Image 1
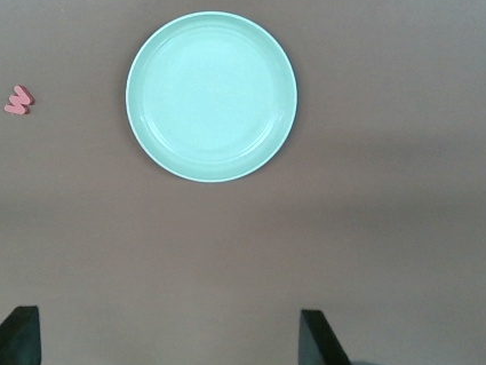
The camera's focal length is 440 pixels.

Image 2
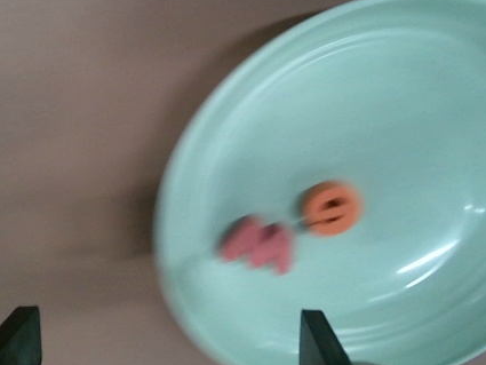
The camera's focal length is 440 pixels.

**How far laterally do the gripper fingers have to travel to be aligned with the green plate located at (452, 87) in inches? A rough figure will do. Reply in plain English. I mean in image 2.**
Relative to the jaws, the side-to-side position of the green plate located at (452, 87) is 5 inches right.

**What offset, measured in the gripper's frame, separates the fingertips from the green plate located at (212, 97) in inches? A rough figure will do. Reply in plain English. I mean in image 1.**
Relative to the gripper's fingertips, the green plate located at (212, 97) is positioned 1 inch right, 4 inches up and 15 inches forward.

